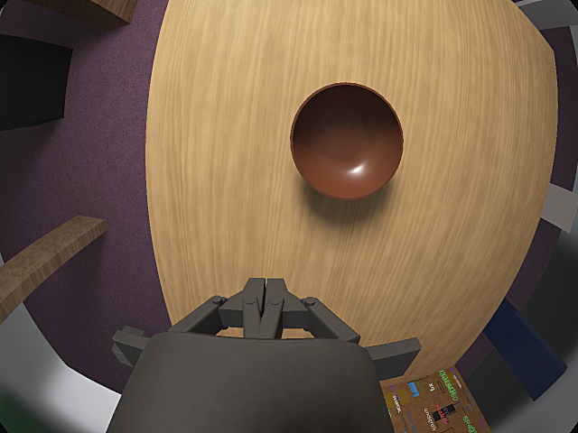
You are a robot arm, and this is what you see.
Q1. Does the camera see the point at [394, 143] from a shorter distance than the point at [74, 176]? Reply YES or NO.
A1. YES.

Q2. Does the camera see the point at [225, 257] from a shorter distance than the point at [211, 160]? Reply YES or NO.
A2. NO.

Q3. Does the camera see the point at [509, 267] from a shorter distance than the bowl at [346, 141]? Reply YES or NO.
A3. NO.

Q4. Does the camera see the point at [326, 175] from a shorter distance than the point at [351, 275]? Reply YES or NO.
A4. YES.

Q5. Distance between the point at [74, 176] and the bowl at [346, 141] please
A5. The real-world distance between the point at [74, 176] and the bowl at [346, 141] is approximately 70.8 in.

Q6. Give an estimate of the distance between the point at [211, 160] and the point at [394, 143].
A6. The estimated distance from the point at [394, 143] to the point at [211, 160] is 9.7 in.

